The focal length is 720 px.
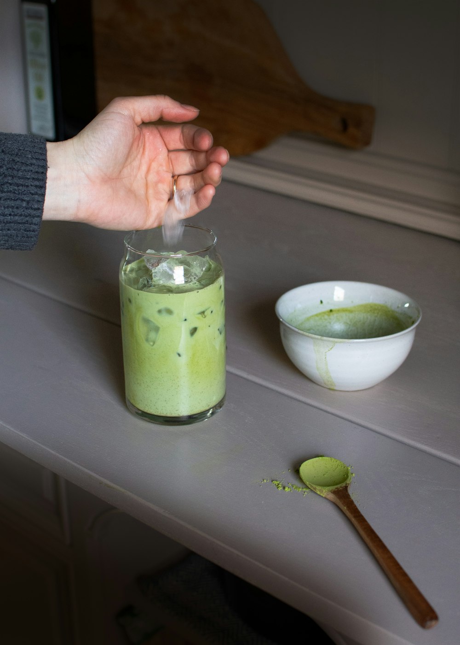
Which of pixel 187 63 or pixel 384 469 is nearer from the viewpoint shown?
pixel 384 469

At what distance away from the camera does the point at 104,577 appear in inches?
46.6

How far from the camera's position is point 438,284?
3.41ft

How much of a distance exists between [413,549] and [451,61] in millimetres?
1011

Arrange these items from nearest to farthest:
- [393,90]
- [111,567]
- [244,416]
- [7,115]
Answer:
[244,416] < [111,567] < [393,90] < [7,115]

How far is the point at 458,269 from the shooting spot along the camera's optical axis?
1.10 meters

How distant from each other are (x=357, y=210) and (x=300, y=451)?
0.78 meters

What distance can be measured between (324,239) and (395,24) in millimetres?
456

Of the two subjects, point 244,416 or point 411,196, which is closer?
point 244,416

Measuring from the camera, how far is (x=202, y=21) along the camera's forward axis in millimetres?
1544

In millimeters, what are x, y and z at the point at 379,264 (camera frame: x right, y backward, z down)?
(230, -1104, -90)

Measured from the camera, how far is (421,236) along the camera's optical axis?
1248 mm

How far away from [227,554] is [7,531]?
2.74ft

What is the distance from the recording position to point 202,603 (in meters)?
1.17

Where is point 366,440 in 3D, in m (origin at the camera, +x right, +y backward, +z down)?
(0.13, -0.69, 0.11)

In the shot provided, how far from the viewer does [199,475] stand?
0.64m

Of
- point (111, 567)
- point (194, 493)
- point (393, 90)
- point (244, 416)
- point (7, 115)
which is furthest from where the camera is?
point (7, 115)

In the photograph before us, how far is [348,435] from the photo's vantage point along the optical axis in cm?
70

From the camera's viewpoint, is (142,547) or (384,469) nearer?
(384,469)

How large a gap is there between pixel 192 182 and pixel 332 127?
70 cm

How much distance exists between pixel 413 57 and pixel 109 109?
2.50 feet

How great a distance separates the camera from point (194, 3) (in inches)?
60.4

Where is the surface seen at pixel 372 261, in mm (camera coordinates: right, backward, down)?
(222, -1111, -94)
